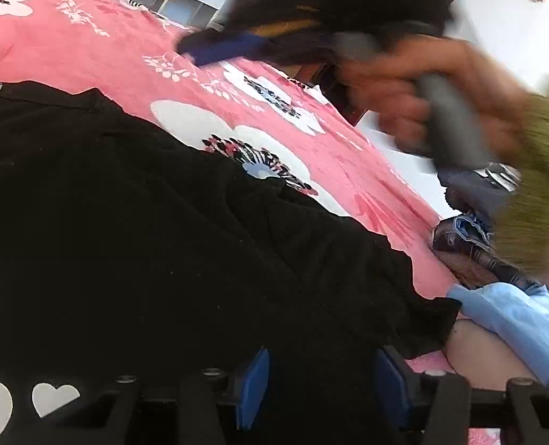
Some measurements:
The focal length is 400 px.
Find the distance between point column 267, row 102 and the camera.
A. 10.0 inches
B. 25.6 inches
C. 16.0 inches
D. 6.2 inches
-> B
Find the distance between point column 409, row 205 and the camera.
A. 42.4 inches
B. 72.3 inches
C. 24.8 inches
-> C
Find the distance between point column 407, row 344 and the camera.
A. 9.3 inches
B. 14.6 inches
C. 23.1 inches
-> A
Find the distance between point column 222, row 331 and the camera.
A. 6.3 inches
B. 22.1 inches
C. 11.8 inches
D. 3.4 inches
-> A
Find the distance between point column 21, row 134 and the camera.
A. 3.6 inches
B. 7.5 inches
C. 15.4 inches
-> B
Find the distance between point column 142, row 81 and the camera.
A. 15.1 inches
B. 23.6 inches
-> A
